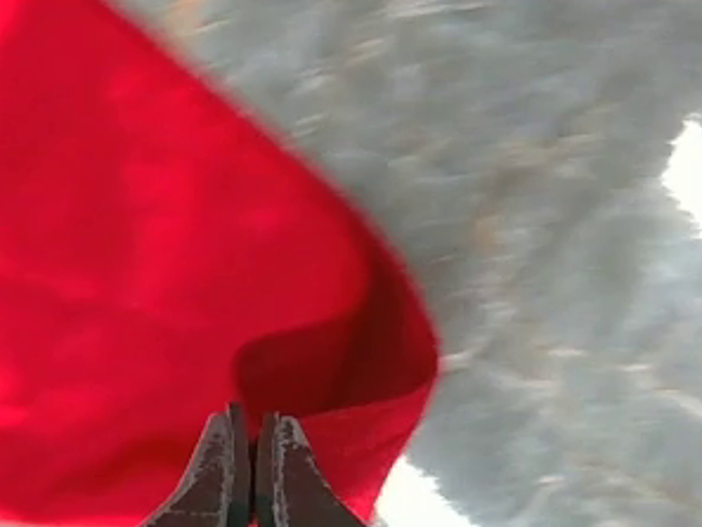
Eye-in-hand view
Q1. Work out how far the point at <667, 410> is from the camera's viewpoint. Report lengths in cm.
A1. It's about 21.0 cm away.

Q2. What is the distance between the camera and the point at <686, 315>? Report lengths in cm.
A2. The depth is 20.6 cm.

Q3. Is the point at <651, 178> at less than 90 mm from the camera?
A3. no

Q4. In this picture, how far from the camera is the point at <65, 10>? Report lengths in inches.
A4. It's 9.0 in away.

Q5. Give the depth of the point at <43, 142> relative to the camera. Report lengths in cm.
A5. Approximately 23.5 cm.

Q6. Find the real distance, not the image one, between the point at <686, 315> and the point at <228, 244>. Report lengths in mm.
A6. Roughly 106 mm.

